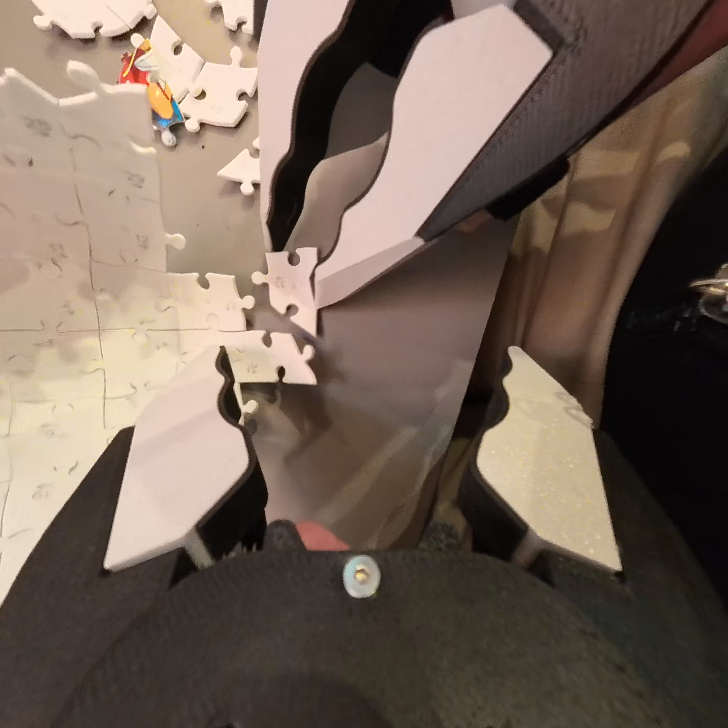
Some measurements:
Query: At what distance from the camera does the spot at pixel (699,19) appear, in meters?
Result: The spot at pixel (699,19) sits about 0.044 m away.
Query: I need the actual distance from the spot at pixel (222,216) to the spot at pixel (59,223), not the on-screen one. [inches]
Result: roughly 2.2 in
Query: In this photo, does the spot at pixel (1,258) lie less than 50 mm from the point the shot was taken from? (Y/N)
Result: N.
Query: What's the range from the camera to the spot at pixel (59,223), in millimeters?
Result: Its depth is about 96 mm.
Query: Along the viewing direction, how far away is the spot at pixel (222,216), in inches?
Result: It's about 5.4 in away.
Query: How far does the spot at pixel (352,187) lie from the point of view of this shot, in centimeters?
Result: 13.7 cm from the camera.
